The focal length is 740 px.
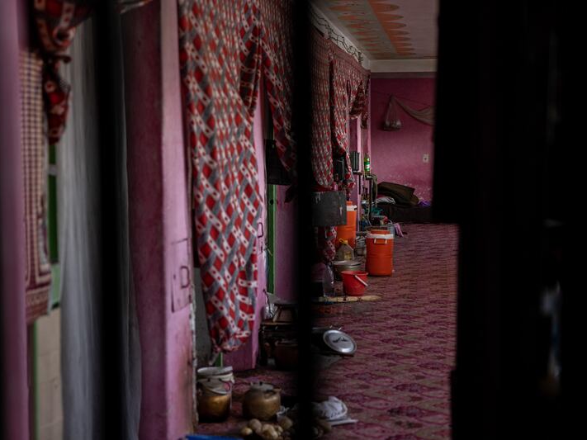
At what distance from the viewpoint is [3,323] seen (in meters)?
2.17

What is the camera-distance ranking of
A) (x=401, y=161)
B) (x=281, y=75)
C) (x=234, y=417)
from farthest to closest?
(x=401, y=161)
(x=281, y=75)
(x=234, y=417)

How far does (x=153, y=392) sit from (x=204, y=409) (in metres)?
0.63

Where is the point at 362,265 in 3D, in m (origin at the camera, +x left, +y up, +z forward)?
(-0.83, -0.54, 8.79)

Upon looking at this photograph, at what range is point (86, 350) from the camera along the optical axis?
272cm

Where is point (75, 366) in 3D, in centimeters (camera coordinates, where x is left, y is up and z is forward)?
(78, -52, 263)

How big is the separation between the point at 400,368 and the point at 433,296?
7.85 feet

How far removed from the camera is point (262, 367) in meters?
4.90

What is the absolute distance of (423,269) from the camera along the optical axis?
28.3 feet

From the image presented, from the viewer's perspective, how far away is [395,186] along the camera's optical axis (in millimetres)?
13902

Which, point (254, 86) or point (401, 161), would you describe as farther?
point (401, 161)

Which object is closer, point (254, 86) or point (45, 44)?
point (45, 44)

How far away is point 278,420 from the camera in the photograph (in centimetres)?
366

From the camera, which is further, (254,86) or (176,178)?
(254,86)

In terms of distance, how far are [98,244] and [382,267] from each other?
576 cm

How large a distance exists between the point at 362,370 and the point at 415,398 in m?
0.63

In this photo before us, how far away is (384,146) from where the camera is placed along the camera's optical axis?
47.6 ft

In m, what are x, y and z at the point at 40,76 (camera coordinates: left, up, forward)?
(0.79, 0.45, 2.30)

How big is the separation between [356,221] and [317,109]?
3.18 meters

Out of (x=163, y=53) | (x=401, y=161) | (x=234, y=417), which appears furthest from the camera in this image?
(x=401, y=161)

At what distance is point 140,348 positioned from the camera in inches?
128

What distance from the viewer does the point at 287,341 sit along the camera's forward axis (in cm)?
485

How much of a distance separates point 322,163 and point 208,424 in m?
3.89
